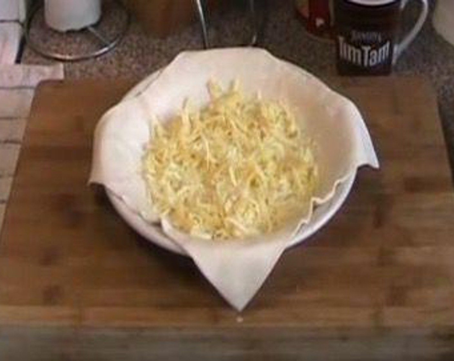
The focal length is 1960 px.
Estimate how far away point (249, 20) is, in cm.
244.4
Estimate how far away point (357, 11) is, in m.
2.123
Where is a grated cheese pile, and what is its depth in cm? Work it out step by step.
Location: (230, 167)
Edge pixels: (143, 171), (314, 162)
Apparent size = √((314 − 143)² + (171 − 162)²) = 171 px
Actual size ≈ 16.6 cm
Depth = focal length × actual size ÷ apparent size = 1960 × 16.6 ÷ 171 = 190.3 cm
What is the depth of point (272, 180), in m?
1.874
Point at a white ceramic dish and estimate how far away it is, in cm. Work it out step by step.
Location: (172, 246)
Edge pixels: (106, 190), (333, 214)
Apparent size = √((333 − 106)² + (214 − 190)²) = 228 px
Actual size ≈ 21.4 cm
Depth = focal length × actual size ÷ apparent size = 1960 × 21.4 ÷ 228 = 184.0 cm
